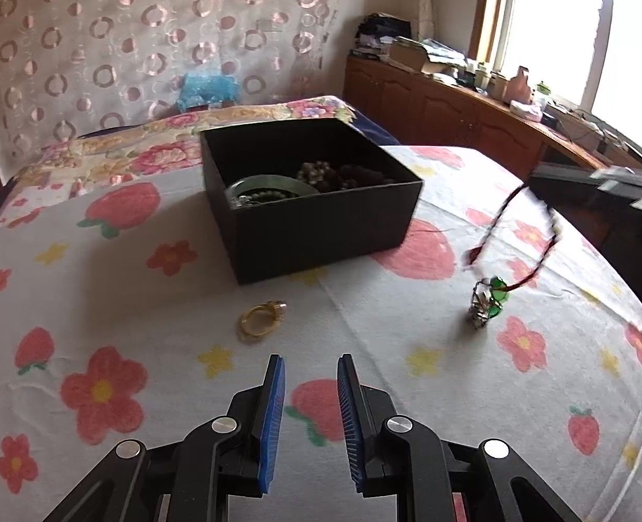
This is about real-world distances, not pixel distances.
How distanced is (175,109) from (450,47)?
1805 mm

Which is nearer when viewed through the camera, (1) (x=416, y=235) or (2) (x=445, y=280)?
(2) (x=445, y=280)

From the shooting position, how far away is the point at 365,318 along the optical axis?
7.25 inches

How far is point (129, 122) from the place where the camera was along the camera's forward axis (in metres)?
1.589

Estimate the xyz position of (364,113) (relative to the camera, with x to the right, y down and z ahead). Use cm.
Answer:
(30.0, -101.3, 200.6)

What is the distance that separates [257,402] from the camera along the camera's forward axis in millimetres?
87

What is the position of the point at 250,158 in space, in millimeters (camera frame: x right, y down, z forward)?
(-60, -88, 259)

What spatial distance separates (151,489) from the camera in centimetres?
5.5

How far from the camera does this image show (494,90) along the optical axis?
1381mm

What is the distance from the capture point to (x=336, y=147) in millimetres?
282

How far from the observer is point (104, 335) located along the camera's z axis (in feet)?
0.497

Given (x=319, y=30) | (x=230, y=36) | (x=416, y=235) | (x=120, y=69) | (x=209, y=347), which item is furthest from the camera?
(x=319, y=30)

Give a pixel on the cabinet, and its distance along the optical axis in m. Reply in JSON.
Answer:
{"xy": [467, 104], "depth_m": 1.277}

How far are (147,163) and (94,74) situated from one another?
45.50 inches

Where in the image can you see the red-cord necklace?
(514,254)

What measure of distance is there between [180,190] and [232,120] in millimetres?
1053

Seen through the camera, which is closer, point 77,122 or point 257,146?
point 257,146

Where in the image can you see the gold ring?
(260, 321)

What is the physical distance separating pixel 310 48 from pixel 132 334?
2.182 meters

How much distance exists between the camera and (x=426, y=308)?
19.5cm
